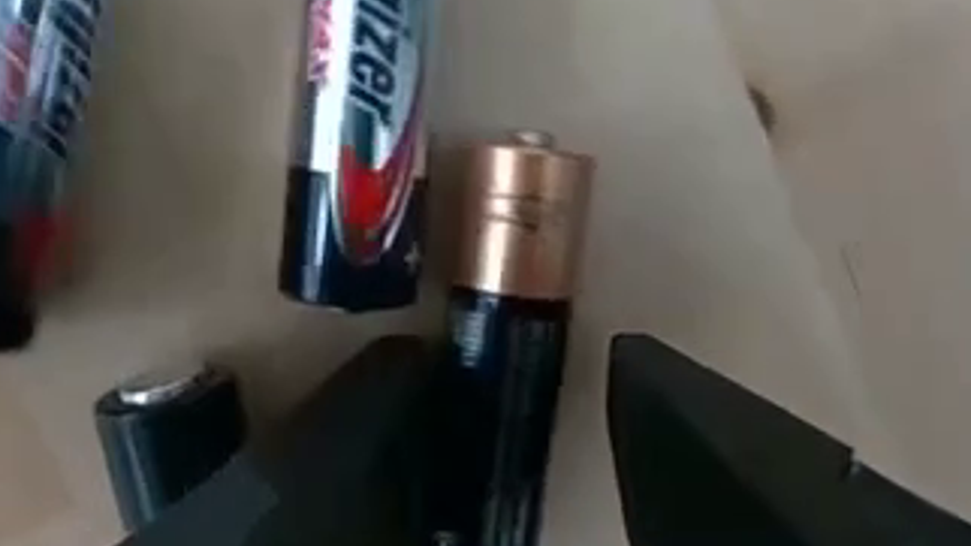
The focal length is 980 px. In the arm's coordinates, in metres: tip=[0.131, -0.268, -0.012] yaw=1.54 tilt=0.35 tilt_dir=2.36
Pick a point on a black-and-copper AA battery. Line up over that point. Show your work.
Black-and-copper AA battery: at (526, 179)
Spot straight below the gripper: (524, 383)
Error right in the picture ≈ -0.004 m
Error up in the picture ≈ 0.024 m
Picture right, in the arm's axes = (cos(yaw), sin(yaw)) = (cos(1.54), sin(1.54)) = (0.031, 1.000)
Picture up, in the arm's axes = (-sin(yaw), cos(yaw)) = (-1.000, 0.031)
Move = error right * picture right + error up * picture up = -0.004 * (0.031, 1.000) + 0.024 * (-1.000, 0.031) = (-0.024, -0.003) m
Target = tip + move = (0.131, -0.268) + (-0.024, -0.003) = (0.107, -0.271) m
Distance to move = sqrt((-0.024)^2 + (-0.003)^2) = 0.024 m
Lined up already (within 0.02 m)? 0.024 >= 0.02, so no
